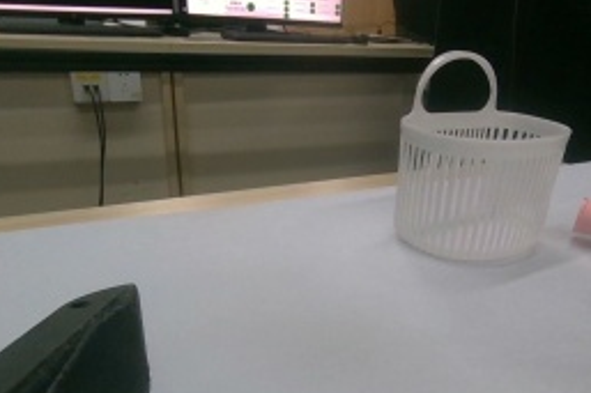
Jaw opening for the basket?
12 centimetres, roughly.

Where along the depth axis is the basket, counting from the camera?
I'd say 33 centimetres.

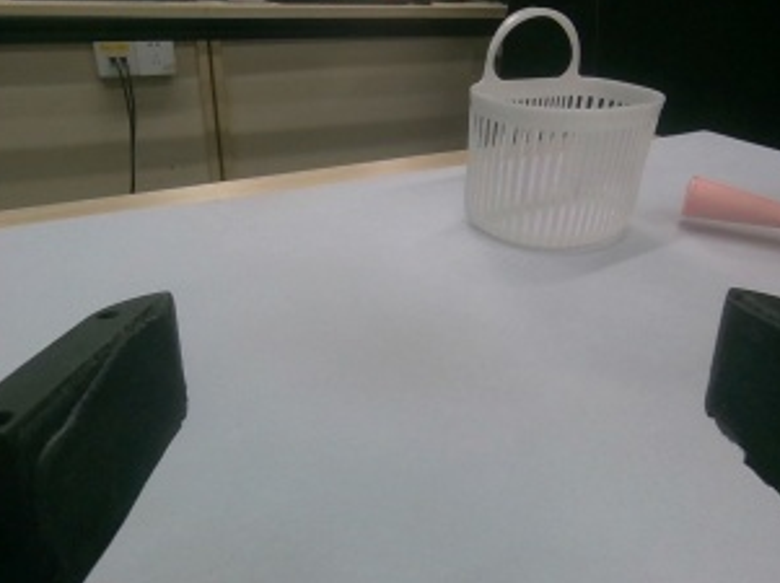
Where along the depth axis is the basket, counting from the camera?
I'd say 33 centimetres.

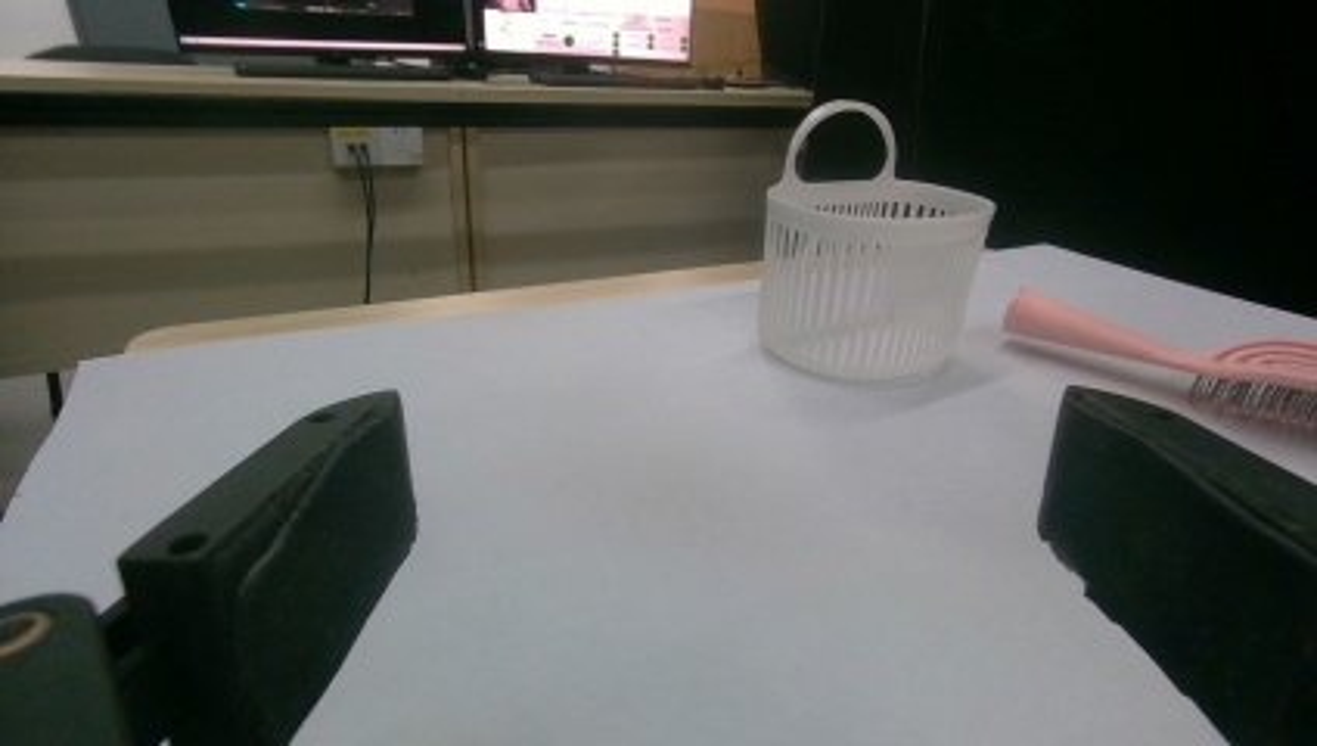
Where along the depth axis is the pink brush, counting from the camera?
I'd say 35 centimetres.

